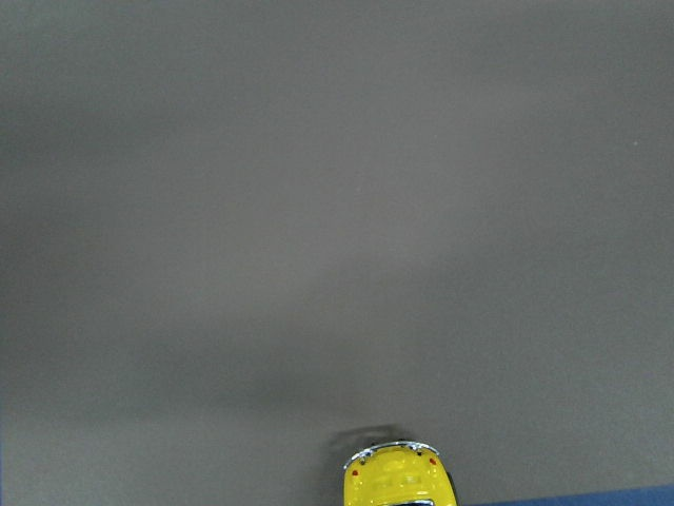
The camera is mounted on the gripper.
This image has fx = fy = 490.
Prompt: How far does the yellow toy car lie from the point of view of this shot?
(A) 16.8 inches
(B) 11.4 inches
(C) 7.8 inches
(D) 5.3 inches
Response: C

